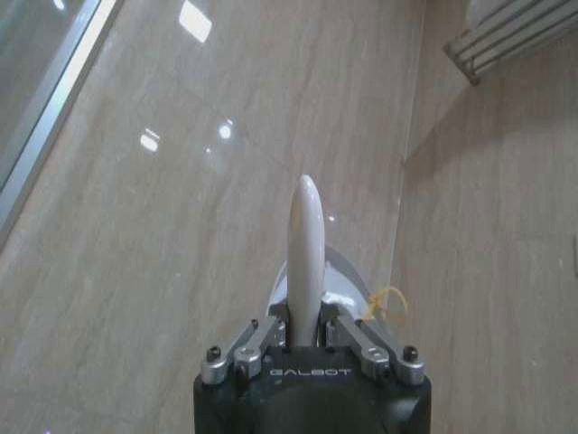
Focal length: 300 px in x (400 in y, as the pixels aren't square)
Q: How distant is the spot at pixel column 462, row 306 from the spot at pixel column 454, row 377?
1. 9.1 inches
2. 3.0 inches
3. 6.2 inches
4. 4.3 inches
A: 3
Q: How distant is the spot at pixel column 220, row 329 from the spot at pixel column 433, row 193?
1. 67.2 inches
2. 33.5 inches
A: 2
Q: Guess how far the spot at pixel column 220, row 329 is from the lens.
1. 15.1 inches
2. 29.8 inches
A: 2
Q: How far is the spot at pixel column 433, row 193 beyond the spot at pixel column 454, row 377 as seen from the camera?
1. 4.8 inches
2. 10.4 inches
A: 2
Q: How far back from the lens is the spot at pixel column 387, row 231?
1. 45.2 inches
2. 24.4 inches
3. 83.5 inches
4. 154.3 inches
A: 1
